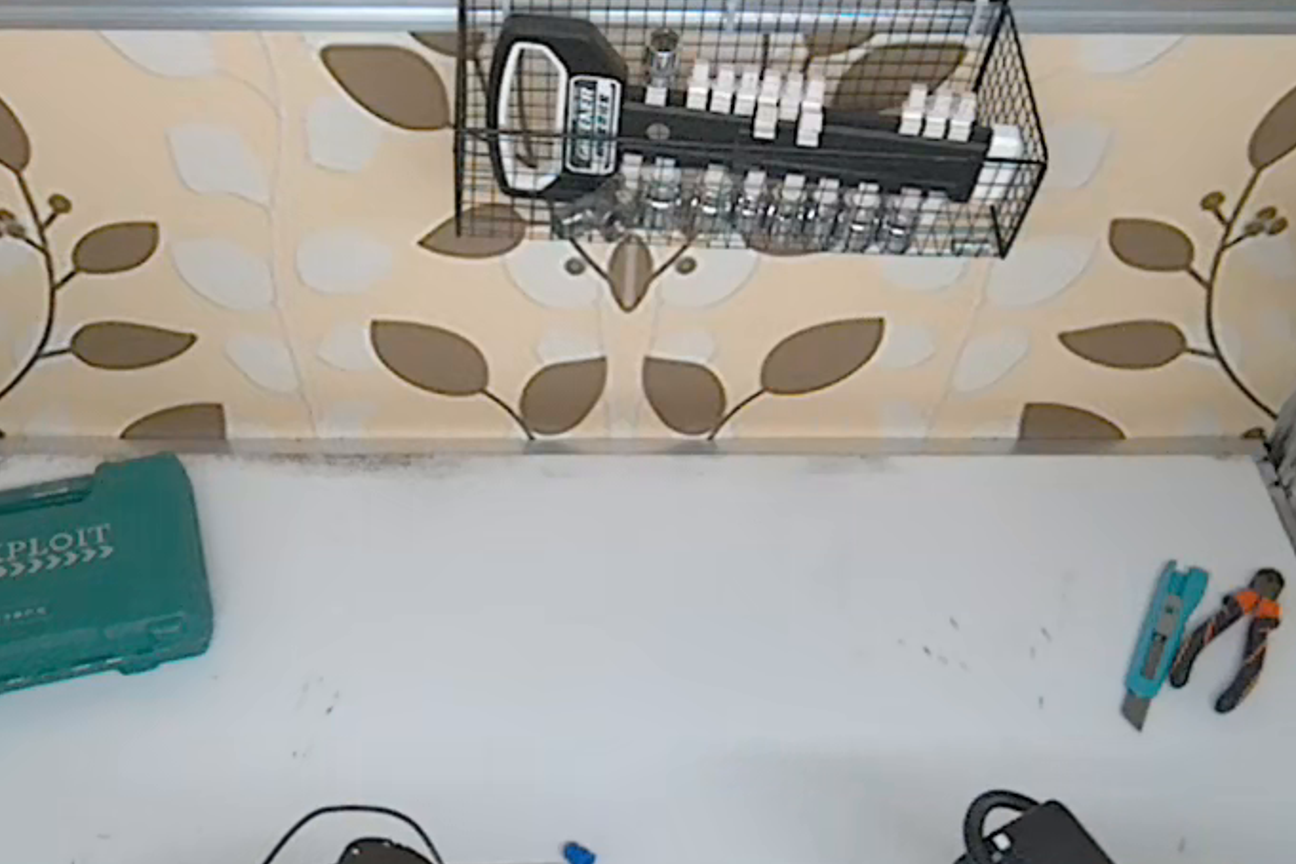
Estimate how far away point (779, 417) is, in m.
1.236
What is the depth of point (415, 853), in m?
0.650
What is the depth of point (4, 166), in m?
1.054
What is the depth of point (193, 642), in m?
1.082
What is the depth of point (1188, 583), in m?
1.122
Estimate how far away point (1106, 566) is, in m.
1.131
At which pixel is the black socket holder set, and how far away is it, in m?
(564, 118), 0.863 m
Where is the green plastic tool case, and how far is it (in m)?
(0, 587), 1.074 m
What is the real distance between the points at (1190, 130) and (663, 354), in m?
0.429
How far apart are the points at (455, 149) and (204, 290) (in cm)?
38.6
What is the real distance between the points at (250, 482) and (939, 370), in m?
0.602
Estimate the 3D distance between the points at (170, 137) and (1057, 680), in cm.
78.6
